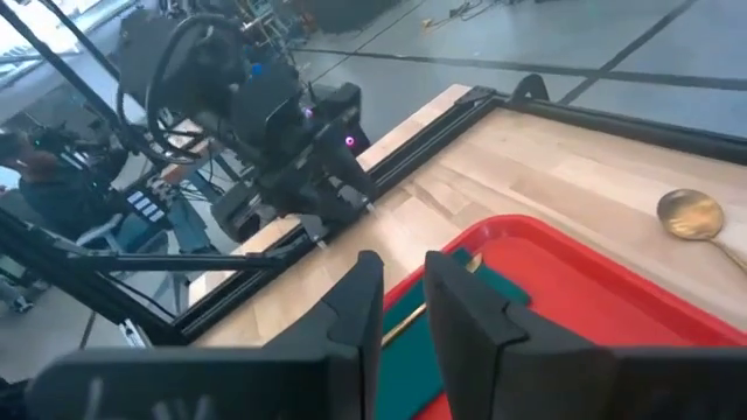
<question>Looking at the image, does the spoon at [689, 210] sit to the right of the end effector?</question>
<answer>Yes</answer>
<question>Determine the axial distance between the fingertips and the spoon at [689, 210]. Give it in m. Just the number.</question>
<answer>0.252</answer>
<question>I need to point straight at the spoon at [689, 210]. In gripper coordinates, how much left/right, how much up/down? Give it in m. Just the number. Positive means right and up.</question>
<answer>[0.305, -0.076]</answer>
